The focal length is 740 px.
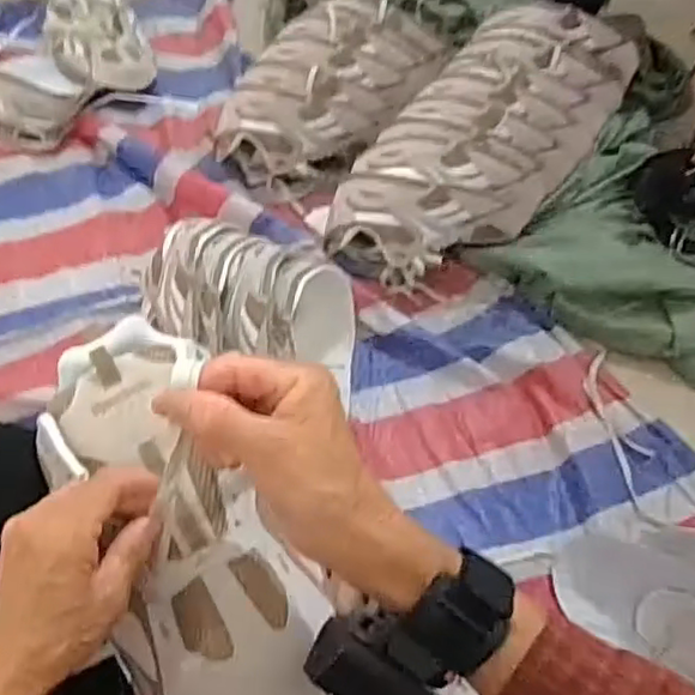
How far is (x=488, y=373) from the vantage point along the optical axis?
0.969m

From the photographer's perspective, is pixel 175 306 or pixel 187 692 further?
pixel 175 306

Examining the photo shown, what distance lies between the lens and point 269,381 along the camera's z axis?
0.332 meters

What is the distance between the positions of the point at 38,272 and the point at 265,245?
340 millimetres

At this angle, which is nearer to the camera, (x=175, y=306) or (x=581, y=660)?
(x=581, y=660)

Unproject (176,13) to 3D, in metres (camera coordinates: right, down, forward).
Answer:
(-0.310, -0.580, 1.283)

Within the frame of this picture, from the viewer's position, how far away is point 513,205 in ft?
3.355

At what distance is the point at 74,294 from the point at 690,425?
793 millimetres

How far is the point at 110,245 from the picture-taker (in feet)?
3.272

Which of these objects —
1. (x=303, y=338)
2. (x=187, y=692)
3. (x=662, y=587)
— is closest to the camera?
(x=187, y=692)

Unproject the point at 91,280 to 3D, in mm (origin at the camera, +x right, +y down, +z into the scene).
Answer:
(-349, -89, 950)

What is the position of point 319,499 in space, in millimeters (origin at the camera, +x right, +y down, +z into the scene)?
(-15, 64, 310)

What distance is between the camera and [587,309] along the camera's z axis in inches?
39.61

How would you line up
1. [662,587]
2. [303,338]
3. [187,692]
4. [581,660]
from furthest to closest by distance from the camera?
[303,338] → [662,587] → [187,692] → [581,660]

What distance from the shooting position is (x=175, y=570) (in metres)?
0.392

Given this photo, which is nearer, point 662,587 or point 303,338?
point 662,587

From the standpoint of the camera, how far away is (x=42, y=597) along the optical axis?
31.7 cm

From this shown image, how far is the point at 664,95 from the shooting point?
49.90 inches

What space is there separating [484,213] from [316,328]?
0.855 ft

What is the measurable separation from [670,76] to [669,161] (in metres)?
0.257

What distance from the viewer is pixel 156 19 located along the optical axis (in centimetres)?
126.5

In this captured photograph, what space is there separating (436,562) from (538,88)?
914 millimetres

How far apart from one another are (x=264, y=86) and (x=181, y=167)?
16.5 centimetres
